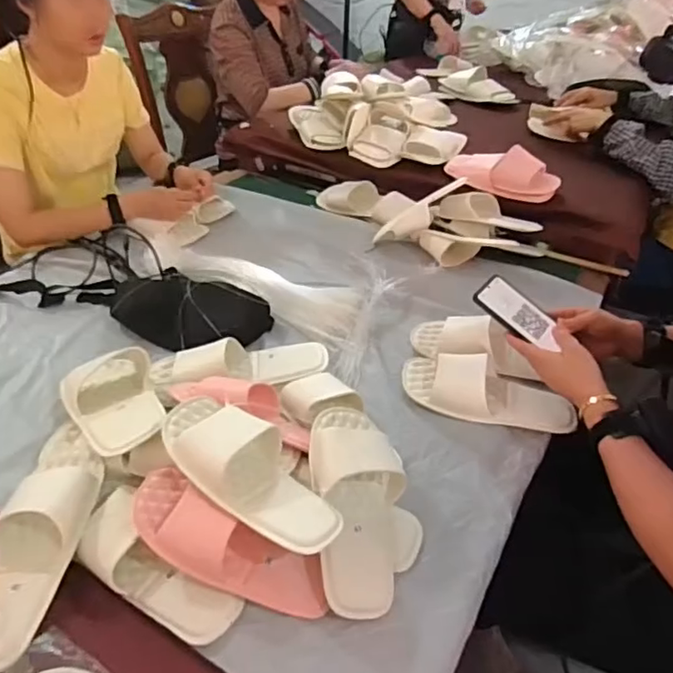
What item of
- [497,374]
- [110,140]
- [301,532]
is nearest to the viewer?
[301,532]

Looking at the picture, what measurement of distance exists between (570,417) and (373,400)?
0.886 ft

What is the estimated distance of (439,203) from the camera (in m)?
1.140

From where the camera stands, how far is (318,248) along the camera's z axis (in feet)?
3.872

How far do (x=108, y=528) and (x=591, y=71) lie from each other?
1.705m

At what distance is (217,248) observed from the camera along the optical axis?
1158 mm

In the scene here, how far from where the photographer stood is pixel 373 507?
66.0cm

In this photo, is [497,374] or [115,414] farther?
[497,374]

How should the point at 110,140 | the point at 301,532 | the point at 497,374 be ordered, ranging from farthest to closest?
1. the point at 110,140
2. the point at 497,374
3. the point at 301,532

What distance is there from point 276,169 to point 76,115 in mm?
447

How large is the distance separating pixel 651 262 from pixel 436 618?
44.17 inches

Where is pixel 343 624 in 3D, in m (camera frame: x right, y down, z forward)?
(0.008, 0.284, 0.590)

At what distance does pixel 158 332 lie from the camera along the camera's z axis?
2.981ft

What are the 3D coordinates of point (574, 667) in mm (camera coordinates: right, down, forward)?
(291, 402, 721)

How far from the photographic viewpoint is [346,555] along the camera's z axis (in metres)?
0.616

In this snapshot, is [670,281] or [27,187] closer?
[27,187]

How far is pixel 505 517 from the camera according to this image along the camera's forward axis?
2.270 ft

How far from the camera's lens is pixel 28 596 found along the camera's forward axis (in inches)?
23.28

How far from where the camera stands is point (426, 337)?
0.920m

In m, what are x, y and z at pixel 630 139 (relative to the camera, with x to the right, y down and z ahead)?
(0.620, -0.416, 1.196)

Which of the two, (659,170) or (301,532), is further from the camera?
(659,170)

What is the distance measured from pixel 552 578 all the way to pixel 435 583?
0.214 m

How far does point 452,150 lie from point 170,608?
104.2 centimetres
